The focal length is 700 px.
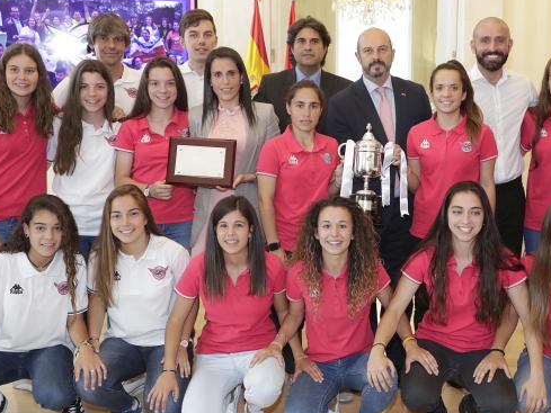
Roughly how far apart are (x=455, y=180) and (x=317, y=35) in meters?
1.23

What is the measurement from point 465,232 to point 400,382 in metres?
0.66

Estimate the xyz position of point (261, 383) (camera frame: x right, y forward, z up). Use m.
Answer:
(-0.05, 2.74, -0.68)

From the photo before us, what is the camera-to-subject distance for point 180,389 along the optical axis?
2.89 meters

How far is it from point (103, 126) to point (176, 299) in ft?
3.07

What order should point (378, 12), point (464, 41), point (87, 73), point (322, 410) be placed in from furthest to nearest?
point (378, 12) → point (464, 41) → point (87, 73) → point (322, 410)

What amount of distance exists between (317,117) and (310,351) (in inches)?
39.6

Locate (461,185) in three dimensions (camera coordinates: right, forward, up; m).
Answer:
(0.73, 2.68, 0.08)

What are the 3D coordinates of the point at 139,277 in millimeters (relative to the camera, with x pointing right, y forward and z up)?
(-552, 2971, -289)

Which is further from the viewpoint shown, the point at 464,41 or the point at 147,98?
the point at 464,41

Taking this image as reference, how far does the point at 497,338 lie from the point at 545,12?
12.0 feet

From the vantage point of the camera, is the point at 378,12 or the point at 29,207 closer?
the point at 29,207

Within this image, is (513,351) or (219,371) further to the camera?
(513,351)

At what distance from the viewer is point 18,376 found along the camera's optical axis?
2.96 meters

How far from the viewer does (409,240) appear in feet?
10.6

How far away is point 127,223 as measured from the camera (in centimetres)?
287

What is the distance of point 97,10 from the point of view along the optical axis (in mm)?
5272

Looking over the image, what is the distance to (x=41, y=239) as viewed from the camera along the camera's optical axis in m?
2.85

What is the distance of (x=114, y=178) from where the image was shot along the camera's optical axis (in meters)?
3.29

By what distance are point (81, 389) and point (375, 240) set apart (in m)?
1.28

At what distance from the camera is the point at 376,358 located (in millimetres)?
2651

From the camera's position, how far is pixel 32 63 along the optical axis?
311cm

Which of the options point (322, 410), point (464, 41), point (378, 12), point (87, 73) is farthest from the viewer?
point (378, 12)
